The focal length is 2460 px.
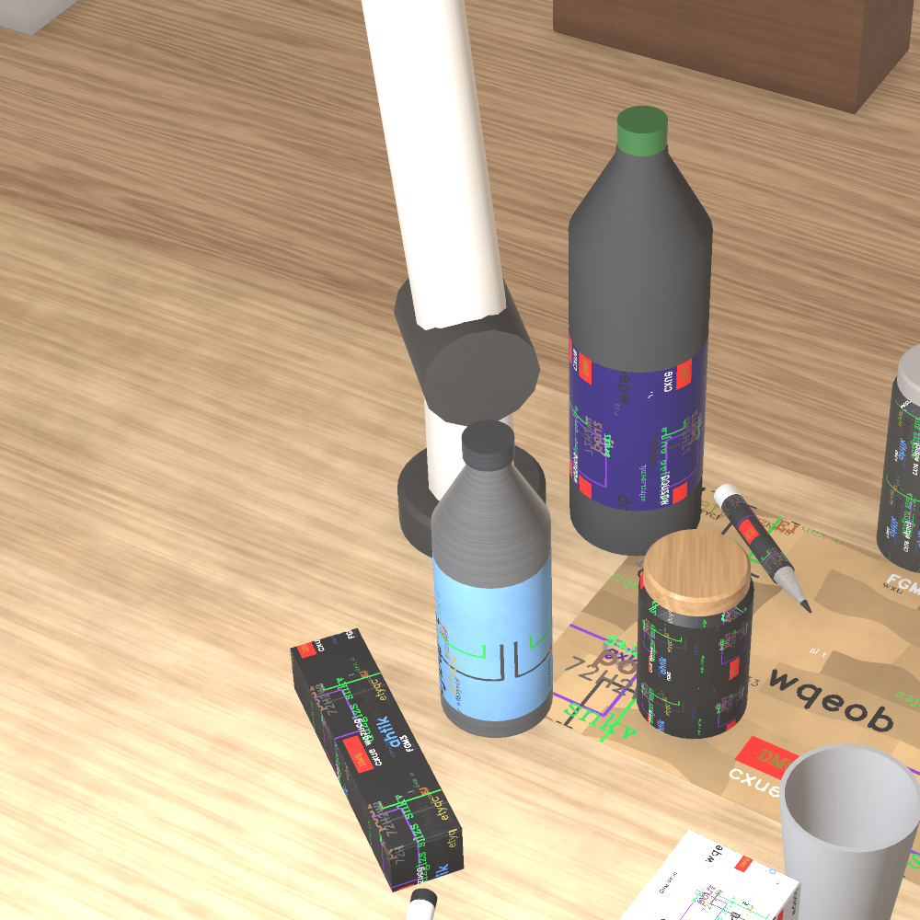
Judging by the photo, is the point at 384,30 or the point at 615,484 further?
the point at 615,484

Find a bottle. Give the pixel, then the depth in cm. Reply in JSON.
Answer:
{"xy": [638, 344], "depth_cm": 150.3}

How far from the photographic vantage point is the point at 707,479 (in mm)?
1675

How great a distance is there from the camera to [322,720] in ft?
4.843

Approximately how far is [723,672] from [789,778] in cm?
13.6

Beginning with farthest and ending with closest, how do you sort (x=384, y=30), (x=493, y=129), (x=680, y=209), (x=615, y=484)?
(x=493, y=129), (x=615, y=484), (x=680, y=209), (x=384, y=30)

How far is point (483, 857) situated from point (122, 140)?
238.7 cm

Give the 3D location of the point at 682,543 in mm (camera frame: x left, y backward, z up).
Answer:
(-131, -1450, -49)

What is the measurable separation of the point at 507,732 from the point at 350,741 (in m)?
0.104

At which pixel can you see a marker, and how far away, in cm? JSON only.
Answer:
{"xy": [759, 542], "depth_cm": 160.3}

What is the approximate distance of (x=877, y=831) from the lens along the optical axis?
4.472 feet

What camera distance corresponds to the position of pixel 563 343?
3.250 m

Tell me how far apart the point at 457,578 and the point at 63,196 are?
2246mm

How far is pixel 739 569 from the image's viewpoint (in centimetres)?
143.2

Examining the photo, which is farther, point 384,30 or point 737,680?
point 737,680

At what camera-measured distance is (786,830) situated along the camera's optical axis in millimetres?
1313

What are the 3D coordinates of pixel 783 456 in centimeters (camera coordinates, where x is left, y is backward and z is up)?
(-40.3, -306.3, 0.4)

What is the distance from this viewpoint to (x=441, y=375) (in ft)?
4.963

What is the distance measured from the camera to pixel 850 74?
3598mm
